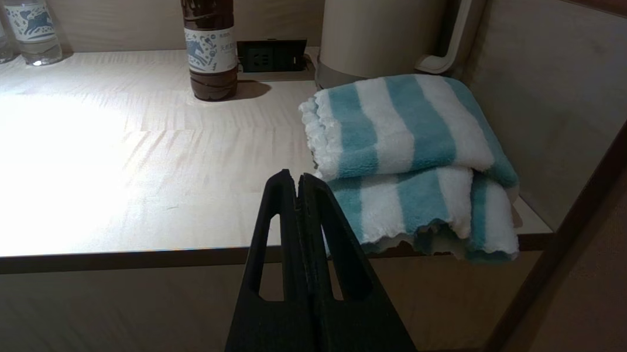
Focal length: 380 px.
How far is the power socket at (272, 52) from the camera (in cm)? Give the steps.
Actual size ≈ 5.2 cm
Edges: (272, 39), (272, 72)
Size in pixels = 72 - 39 = 33 px
Distance from the camera = focal length * actual size / size in pixels = 380 * 5.2 / 33 = 59.9 cm
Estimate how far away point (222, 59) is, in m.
0.481
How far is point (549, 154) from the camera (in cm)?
30.8
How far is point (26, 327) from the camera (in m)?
0.338
